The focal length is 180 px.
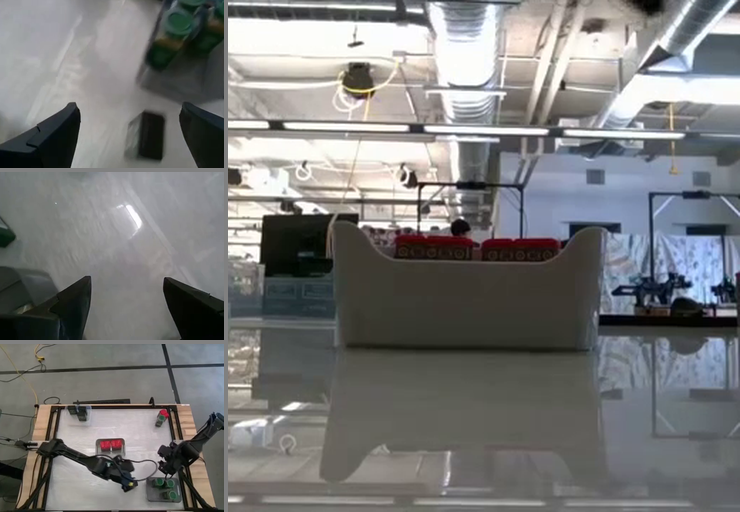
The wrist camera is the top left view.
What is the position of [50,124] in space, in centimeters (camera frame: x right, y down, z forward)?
(-2.6, 1.7, 7.5)

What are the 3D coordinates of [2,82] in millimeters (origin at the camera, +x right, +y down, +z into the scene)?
(-183, -3, 299)

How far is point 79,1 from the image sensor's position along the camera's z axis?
38.1 cm

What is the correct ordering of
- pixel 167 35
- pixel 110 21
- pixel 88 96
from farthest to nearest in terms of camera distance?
pixel 110 21
pixel 88 96
pixel 167 35

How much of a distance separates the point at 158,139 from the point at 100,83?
0.147 meters

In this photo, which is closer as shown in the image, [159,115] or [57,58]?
[159,115]

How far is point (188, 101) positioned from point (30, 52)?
0.300 metres

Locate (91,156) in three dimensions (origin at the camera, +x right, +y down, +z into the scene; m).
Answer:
(-0.031, 0.110, 0.274)

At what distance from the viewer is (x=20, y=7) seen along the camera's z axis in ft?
1.170

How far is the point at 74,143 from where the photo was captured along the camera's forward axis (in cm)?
9.4

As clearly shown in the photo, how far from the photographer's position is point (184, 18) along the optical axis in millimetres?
246

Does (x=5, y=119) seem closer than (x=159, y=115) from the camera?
No

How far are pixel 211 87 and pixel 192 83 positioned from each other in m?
0.034

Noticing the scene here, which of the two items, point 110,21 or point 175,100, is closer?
point 175,100

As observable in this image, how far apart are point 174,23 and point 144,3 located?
0.188 metres

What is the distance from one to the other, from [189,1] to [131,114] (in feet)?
0.647

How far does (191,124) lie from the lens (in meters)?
0.091

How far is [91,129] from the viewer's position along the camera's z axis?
0.946 feet

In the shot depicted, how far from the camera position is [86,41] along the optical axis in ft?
1.138

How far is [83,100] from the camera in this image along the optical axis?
30.4cm

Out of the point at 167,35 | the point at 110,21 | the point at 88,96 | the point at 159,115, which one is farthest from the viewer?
the point at 110,21

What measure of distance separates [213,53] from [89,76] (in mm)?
260

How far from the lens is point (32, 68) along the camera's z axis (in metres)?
0.314
